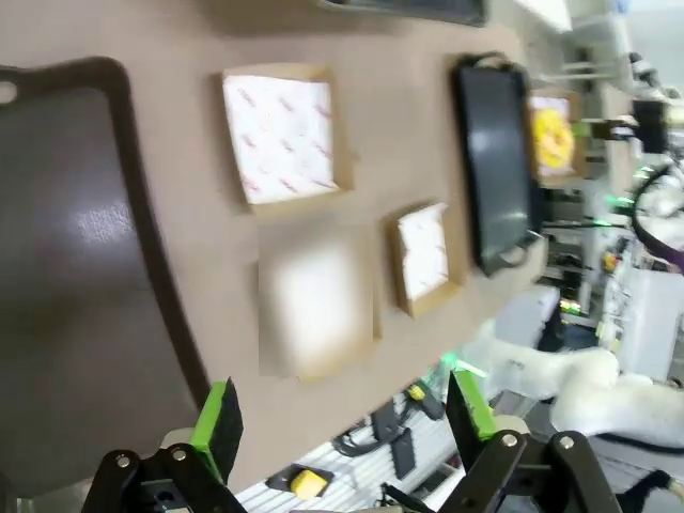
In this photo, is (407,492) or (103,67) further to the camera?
(407,492)

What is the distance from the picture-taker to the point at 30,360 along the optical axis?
25.2 centimetres

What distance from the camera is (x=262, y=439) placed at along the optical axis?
423 millimetres

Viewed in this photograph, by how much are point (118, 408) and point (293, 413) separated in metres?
0.212

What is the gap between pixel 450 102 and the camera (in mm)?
564

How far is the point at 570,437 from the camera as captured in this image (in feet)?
0.294

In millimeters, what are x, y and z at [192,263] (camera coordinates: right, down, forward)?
(-140, 1, 349)

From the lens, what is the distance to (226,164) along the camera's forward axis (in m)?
0.357

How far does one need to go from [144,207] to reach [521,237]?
71.4cm

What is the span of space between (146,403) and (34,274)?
0.536ft

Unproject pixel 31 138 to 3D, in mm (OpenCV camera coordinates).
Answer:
(-255, -102, 234)

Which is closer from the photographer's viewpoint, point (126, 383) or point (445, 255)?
point (126, 383)

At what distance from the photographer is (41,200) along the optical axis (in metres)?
0.248

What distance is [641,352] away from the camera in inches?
81.88

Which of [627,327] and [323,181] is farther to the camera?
[627,327]

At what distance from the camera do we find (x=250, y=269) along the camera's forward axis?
389mm

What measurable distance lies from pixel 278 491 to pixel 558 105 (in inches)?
32.85
